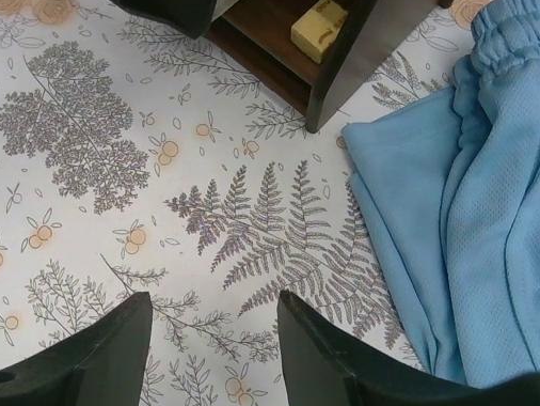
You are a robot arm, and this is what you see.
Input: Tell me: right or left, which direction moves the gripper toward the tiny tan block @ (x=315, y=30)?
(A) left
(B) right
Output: B
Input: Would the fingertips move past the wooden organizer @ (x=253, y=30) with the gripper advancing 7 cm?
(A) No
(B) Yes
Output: A
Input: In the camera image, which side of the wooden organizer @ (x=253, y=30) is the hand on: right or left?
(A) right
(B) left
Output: B
